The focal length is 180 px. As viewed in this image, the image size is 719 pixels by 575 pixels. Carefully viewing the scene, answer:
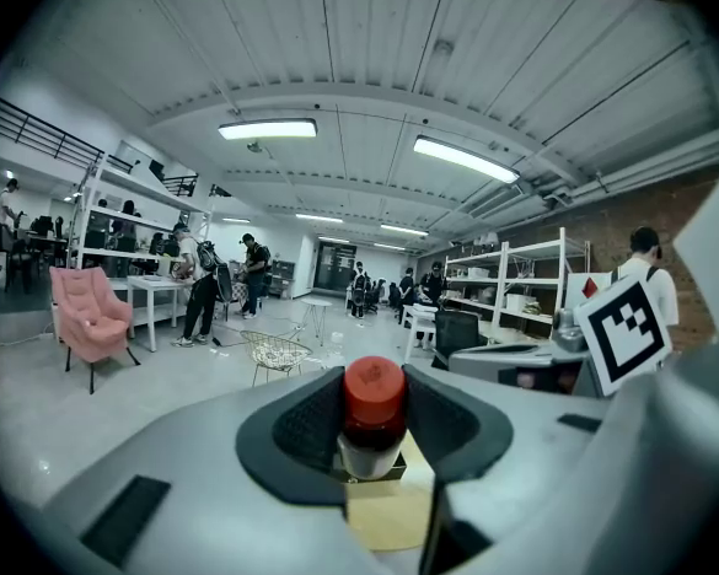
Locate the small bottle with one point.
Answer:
(374, 414)

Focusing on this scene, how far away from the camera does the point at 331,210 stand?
4.67 m

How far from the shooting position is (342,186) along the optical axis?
3.15m

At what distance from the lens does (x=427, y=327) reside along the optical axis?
8.585 feet

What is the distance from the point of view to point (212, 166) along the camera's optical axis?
275.7 cm

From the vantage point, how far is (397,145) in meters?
1.99

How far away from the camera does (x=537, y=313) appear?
169.6 cm

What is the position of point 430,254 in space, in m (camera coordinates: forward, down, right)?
(4.832, -0.887, 1.958)

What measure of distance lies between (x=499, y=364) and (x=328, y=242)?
5326 mm

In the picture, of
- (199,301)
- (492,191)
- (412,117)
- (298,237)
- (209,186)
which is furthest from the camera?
(298,237)

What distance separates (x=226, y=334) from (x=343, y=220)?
140.61 inches

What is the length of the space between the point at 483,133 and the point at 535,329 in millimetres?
2710

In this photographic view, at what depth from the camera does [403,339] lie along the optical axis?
3.67m

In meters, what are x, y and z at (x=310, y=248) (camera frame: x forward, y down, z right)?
(5.171, -1.104, -1.416)

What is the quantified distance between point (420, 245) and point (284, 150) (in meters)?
3.82

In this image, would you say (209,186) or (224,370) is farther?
(209,186)

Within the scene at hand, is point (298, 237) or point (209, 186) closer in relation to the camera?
point (209, 186)

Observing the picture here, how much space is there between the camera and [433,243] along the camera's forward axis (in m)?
4.70
